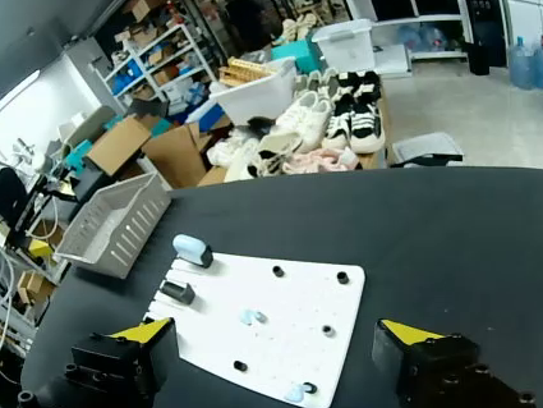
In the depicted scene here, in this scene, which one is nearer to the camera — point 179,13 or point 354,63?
point 354,63

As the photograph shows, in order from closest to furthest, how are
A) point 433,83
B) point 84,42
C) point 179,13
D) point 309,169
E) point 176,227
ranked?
point 176,227, point 309,169, point 433,83, point 179,13, point 84,42

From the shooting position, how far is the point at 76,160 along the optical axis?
66.77 inches

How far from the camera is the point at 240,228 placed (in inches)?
16.72

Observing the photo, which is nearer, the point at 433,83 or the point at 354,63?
the point at 354,63

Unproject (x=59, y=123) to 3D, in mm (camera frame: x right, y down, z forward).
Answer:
(-3872, -1562, 3659)

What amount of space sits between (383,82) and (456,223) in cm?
260.6

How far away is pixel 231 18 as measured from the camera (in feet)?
10.518

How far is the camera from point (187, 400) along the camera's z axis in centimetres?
24.5

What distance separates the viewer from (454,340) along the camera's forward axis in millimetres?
66

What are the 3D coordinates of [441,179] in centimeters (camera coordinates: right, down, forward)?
(23.5, -3.8, 32.1)

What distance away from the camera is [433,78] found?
6.860 ft

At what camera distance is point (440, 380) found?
0.169 feet

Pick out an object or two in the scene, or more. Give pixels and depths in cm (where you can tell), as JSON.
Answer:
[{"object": "board", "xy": [302, 338], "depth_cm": 24.9}, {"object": "case", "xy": [191, 248], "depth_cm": 34.6}, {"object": "grey slatted box", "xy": [116, 224]}]

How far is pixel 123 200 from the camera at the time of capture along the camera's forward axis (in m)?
0.683

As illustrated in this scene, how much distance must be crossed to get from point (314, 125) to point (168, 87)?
351.5 cm

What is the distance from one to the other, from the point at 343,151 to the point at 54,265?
10.624 ft

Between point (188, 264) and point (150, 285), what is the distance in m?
0.094
